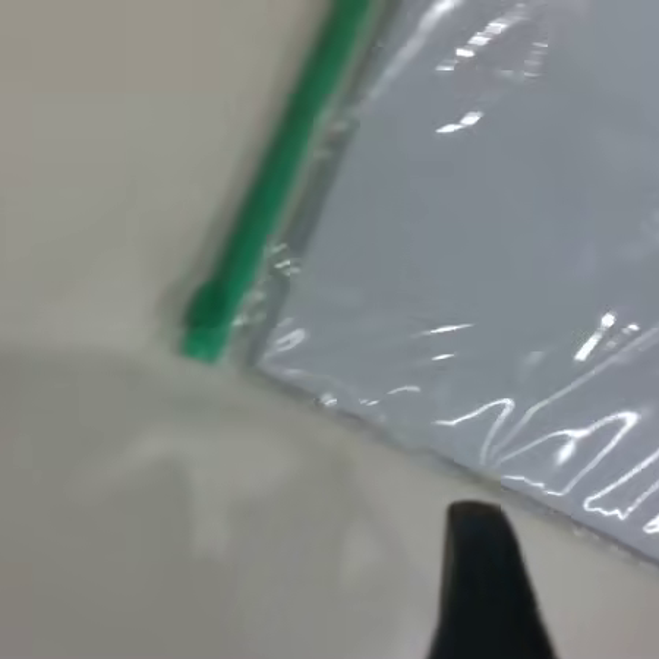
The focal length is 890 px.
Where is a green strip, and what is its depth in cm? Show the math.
Pixel: (217, 300)
Endpoints: (260, 169), (296, 185)
Span in the image = √((296 - 260)² + (185 - 169)²) = 39 px
Real span ≈ 1.1 cm
Depth = focal length · real span / span in the image = 890 · 1.1 / 39 = 25.1 cm
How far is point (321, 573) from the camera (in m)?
0.251
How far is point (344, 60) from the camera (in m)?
0.257
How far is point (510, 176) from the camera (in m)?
0.275
